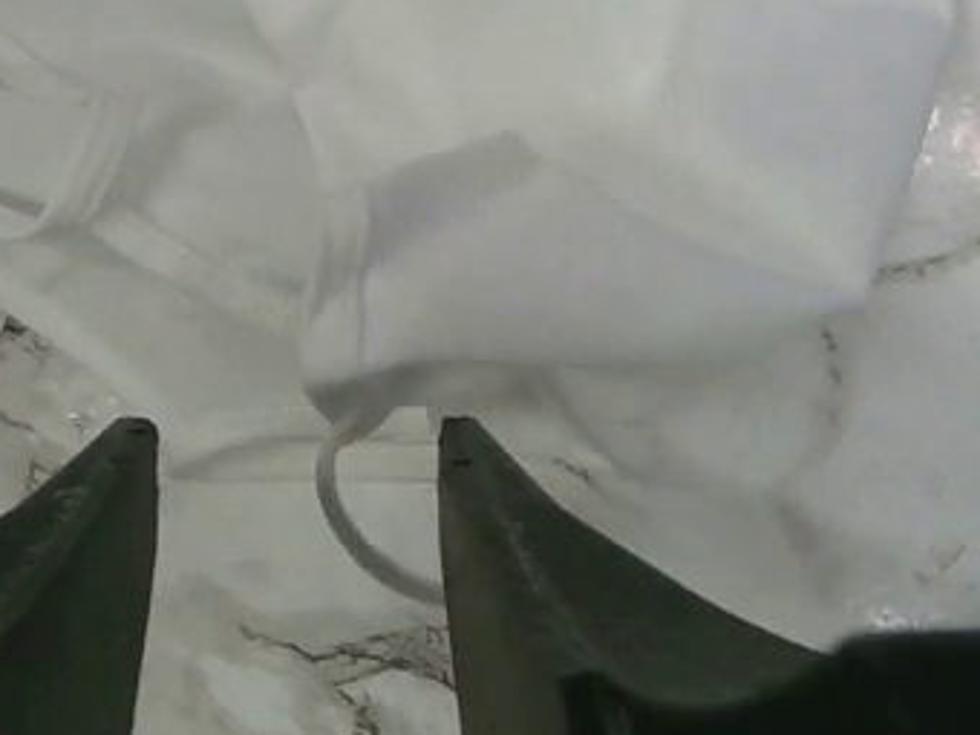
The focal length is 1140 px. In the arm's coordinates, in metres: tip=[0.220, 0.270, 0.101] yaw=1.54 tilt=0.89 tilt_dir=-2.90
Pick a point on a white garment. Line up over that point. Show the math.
White garment: pixel (413, 1)
Spot straight below the gripper: (423, 390)
Gap right in the image ≈ -0.001 m
Gap up in the image ≈ 0.072 m
Image right, in the arm's axes = (cos(yaw), sin(yaw)) = (cos(1.54), sin(1.54)) = (0.031, 1.000)
Image up, in the arm's axes = (-sin(yaw), cos(yaw)) = (-1.000, 0.031)
Move = gap right × image right + gap up × image up = -0.001 × (0.031, 1.000) + 0.072 × (-1.000, 0.031) = (-0.072, 0.001) m
New position = tip + move = (0.220, 0.270) + (-0.072, 0.001) = (0.148, 0.271) m
Distance to move = √((-0.072)² + 0.001²) = 0.072 m
Lined up already (within 0.02 m)? 0.072 ≥ 0.02, so no
